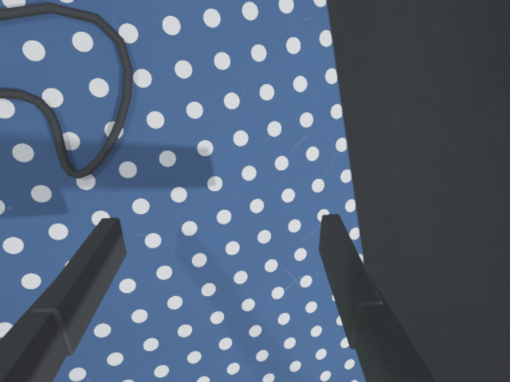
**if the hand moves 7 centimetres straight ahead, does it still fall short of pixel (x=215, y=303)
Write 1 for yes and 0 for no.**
0

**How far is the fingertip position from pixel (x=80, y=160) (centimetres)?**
6.9

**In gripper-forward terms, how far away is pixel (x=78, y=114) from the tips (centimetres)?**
3.6

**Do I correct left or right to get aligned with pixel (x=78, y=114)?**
left

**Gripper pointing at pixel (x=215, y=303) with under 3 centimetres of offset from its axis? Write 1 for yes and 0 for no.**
0

